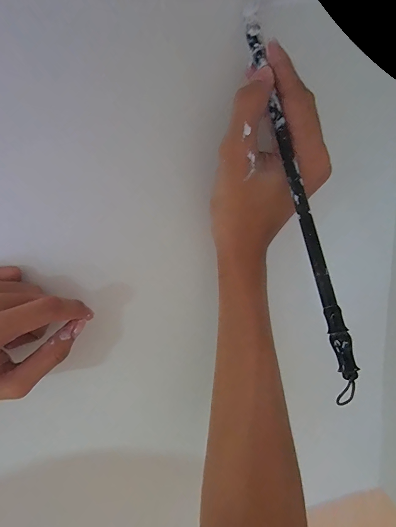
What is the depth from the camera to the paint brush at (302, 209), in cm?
17.4
